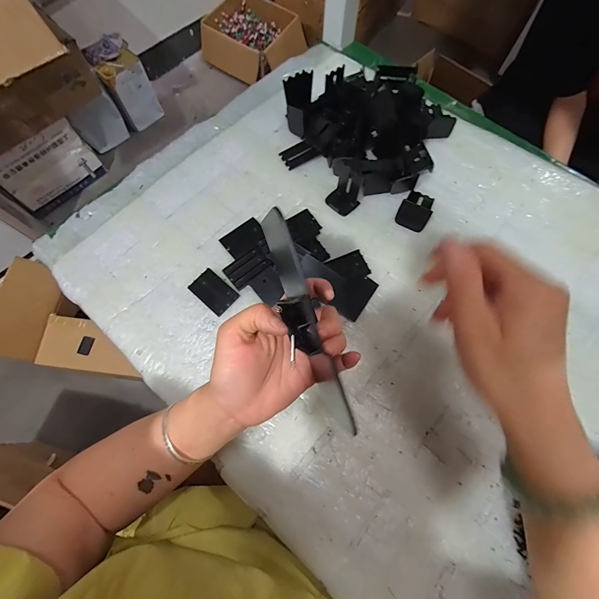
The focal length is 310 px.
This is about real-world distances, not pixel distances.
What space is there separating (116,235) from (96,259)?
0.040 metres

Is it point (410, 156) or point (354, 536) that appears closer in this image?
point (354, 536)

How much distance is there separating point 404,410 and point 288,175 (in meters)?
0.332

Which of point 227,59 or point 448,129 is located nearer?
point 448,129

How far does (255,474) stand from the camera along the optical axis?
313 millimetres

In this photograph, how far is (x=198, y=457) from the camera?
26.4cm

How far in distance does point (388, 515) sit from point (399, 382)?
12.6 cm

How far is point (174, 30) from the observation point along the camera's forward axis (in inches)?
57.35

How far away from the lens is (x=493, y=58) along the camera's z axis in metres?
1.595

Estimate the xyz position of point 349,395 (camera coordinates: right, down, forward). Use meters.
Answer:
(0.054, 0.104, 0.337)

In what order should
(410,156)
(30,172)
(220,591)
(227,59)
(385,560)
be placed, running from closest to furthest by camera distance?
(220,591) → (385,560) → (410,156) → (30,172) → (227,59)

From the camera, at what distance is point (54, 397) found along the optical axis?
1.103 meters

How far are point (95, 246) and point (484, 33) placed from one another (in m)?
2.093

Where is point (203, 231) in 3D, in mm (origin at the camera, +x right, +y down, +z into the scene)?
(-123, -87, 401)

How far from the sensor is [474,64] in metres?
1.645

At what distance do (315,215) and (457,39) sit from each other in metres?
1.934

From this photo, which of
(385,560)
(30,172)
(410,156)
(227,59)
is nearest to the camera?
(385,560)

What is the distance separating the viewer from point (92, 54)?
125.1 cm

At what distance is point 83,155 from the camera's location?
1.303 meters

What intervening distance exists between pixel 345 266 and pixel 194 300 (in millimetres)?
187

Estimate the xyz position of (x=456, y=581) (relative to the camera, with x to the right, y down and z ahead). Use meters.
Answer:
(0.142, 0.256, 0.284)

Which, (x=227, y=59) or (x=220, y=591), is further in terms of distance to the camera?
(x=227, y=59)

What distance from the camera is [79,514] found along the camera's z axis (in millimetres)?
251
